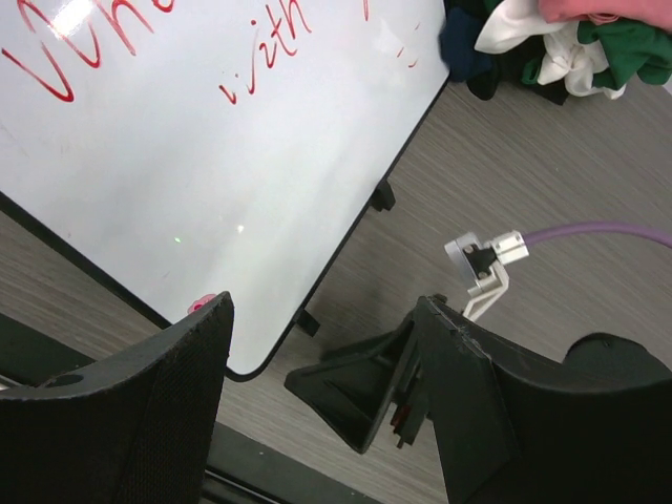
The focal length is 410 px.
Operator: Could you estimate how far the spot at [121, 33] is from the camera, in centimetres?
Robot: About 18.7 centimetres
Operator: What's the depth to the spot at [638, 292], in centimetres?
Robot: About 53.7 centimetres
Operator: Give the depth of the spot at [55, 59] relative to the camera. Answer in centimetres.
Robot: About 16.9 centimetres
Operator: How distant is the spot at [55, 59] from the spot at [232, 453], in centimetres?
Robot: About 29.8 centimetres
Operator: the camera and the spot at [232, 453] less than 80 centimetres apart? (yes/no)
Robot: Yes
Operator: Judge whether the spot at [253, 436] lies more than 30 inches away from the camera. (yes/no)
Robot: No
